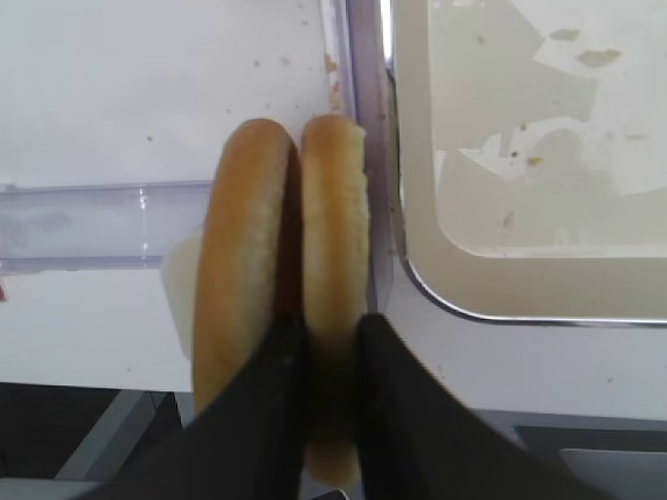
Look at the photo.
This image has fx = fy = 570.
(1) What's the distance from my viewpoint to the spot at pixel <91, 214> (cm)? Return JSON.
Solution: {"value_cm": 22.3}
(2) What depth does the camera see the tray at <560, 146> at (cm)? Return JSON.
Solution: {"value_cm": 17.7}
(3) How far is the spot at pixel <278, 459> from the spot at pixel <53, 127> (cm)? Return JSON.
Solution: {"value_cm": 18.3}
